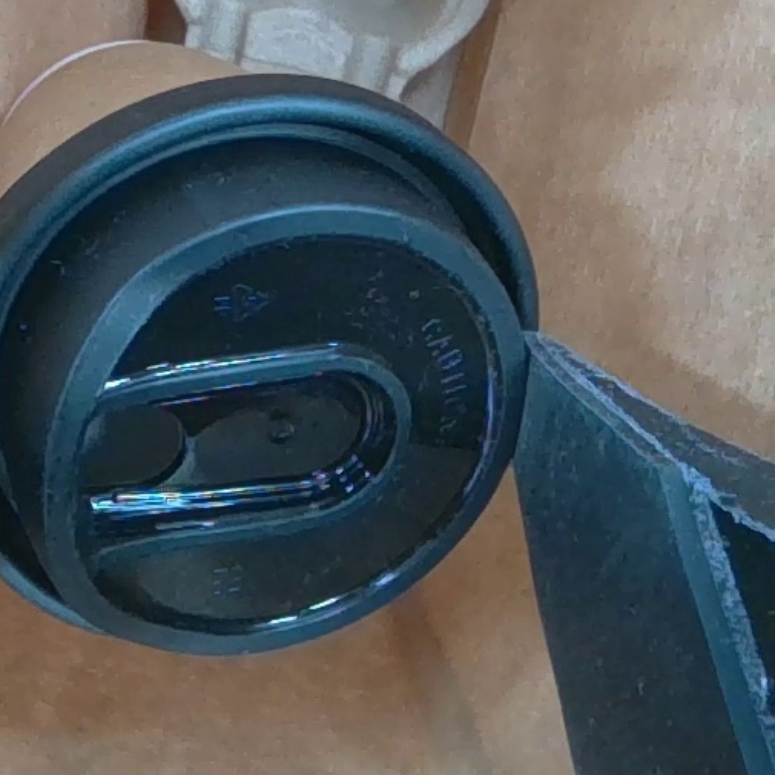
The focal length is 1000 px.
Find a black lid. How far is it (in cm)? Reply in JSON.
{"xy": [238, 309], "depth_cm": 12.0}
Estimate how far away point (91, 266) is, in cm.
11.7
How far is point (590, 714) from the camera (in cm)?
11.5
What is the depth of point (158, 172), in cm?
12.2
